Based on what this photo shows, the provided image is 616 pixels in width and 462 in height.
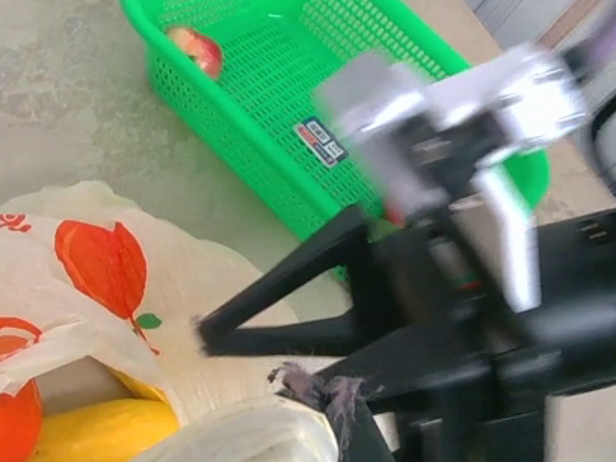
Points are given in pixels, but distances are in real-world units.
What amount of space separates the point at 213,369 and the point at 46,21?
0.398 metres

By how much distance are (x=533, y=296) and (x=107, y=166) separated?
386 millimetres

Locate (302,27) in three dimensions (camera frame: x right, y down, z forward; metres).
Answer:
(-0.006, -0.227, 0.648)

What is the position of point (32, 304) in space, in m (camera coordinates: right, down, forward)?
(-0.110, 0.029, 0.238)

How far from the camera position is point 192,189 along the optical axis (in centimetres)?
49.9

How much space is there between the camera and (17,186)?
441 millimetres

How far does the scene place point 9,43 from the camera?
19.59 inches

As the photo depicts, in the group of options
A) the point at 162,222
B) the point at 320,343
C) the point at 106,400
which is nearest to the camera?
the point at 320,343

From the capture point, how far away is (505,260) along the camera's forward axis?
0.167 meters

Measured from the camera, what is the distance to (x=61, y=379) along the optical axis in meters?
0.386

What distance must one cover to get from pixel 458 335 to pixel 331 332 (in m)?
0.068

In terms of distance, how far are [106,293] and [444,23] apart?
664mm

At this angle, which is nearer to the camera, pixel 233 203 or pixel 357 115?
pixel 357 115

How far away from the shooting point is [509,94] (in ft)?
0.448

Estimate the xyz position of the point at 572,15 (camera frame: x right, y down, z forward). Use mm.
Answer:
(360, -292, 776)

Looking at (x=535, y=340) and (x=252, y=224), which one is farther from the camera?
(x=252, y=224)

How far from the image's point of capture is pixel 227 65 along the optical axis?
57.8 centimetres

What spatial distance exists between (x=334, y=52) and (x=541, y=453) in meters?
0.541

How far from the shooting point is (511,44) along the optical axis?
857mm

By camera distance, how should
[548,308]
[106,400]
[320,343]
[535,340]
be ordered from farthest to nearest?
[106,400], [320,343], [548,308], [535,340]

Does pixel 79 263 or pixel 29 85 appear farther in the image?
pixel 29 85

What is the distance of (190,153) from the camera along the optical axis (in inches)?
20.35

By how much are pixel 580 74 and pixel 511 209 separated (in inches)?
1.55
